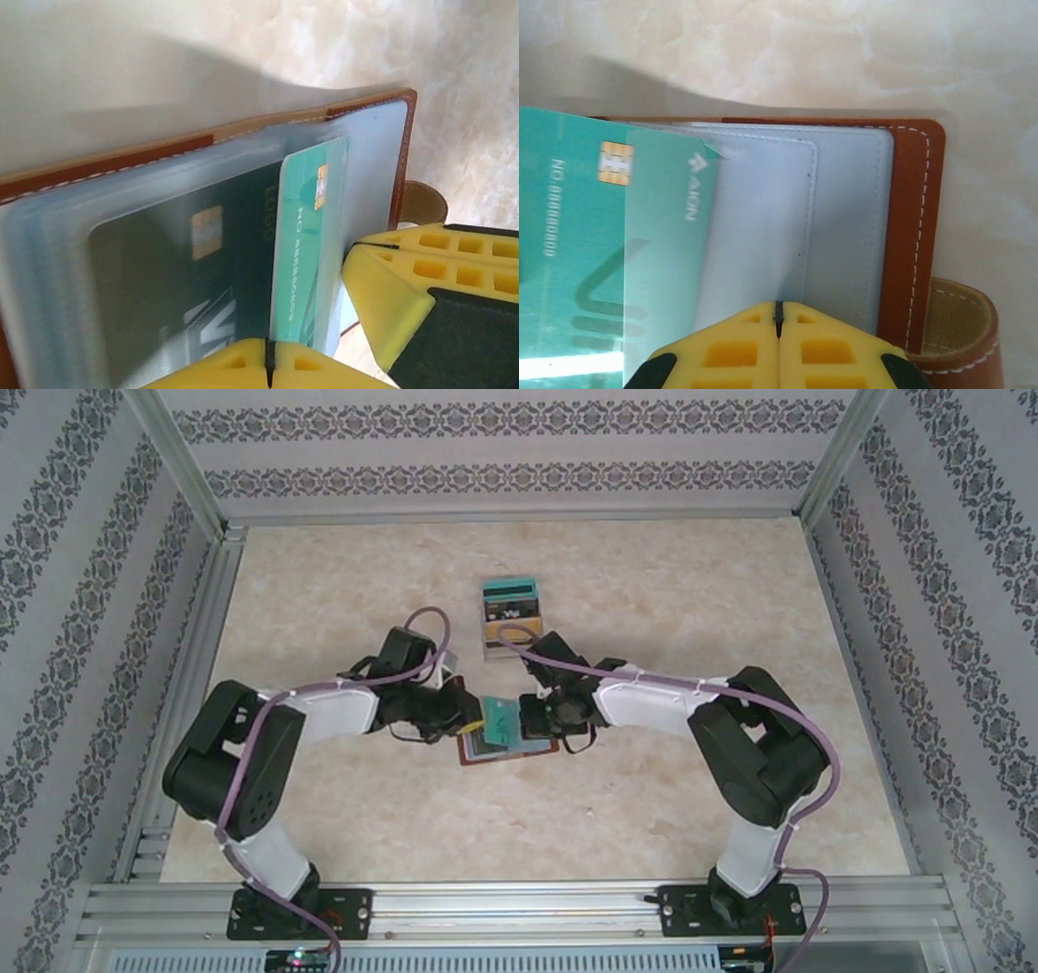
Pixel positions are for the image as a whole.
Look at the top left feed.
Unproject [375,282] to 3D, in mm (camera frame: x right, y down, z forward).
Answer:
(38, 29, 144)

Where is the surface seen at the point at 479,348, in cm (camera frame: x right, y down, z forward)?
(6.3, 4.4, 12.2)

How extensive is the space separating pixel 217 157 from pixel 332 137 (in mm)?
45

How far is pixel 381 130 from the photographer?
155 millimetres

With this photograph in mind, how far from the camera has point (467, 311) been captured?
0.12m

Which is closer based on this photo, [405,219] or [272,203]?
[272,203]

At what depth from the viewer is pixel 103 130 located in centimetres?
8.5

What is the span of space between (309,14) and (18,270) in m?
0.09

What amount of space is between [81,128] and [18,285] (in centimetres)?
3.0

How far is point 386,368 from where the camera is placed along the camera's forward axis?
0.460 ft

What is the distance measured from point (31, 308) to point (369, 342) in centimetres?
10.8

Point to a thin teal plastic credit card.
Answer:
[308, 234]

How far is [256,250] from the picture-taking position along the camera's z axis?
0.362 feet

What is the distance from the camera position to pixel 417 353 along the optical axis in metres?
0.13

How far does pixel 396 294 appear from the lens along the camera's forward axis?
0.13 metres

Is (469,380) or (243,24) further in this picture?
(469,380)

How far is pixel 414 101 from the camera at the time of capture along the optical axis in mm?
175

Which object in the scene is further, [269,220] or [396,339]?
[396,339]
